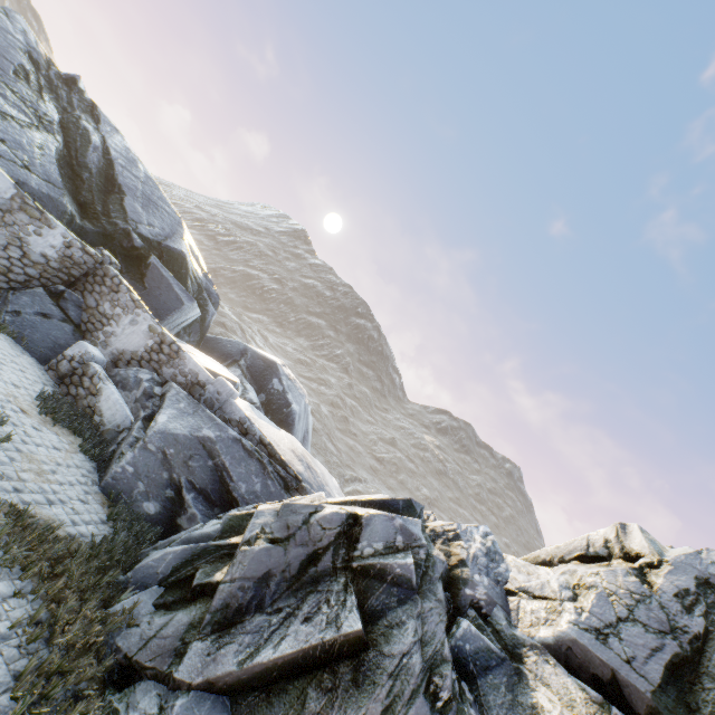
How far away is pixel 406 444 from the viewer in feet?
244

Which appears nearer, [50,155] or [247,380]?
[50,155]

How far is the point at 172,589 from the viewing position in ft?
18.8

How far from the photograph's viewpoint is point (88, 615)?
4.84m

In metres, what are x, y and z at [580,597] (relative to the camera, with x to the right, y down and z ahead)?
(3.28, 3.53, 5.27)

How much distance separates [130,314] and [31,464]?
5942mm

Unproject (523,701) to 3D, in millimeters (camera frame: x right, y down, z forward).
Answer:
(2061, 4268, 4441)

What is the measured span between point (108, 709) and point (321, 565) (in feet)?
9.24

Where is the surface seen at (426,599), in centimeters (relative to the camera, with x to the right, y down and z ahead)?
(103, 364, 538)

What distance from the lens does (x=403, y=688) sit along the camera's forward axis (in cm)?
424

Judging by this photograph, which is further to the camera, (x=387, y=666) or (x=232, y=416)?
(x=232, y=416)

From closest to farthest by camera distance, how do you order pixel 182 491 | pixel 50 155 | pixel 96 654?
pixel 96 654, pixel 182 491, pixel 50 155

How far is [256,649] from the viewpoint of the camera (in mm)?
4570

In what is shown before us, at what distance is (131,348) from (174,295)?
14.2 ft

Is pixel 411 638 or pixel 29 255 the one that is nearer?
pixel 411 638

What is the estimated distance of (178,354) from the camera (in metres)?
10.9

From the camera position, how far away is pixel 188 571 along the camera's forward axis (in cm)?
596

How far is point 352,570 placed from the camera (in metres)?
5.57

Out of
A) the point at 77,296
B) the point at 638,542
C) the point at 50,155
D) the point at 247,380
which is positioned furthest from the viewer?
the point at 247,380

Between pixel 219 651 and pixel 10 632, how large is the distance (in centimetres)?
235

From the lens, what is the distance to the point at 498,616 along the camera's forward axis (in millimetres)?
5402

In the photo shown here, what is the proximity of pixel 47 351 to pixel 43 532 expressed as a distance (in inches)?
276

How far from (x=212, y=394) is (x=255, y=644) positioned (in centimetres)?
696
